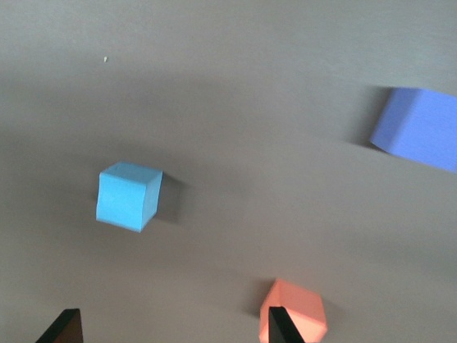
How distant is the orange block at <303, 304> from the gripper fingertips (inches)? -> Approx. 11.5 in
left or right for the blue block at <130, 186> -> Left
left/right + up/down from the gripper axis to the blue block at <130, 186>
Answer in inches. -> 2.5 in to the left, 1.9 in up
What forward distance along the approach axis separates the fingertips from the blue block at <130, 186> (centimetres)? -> Approx. 20.8 cm
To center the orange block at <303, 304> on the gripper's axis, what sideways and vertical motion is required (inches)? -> 5.9 in to the right, 4.1 in down
